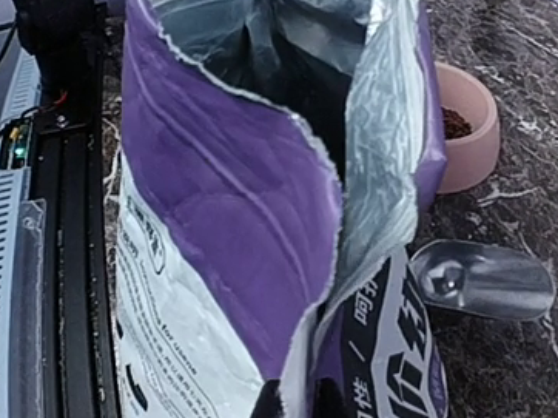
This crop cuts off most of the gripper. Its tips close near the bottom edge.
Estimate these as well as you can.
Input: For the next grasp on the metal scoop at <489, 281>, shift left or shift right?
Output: I'd say right.
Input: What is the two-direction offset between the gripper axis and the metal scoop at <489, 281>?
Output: It's 14.2cm to the right and 17.3cm down in the gripper's frame.
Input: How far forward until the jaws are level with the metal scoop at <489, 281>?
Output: Still 22.4cm.
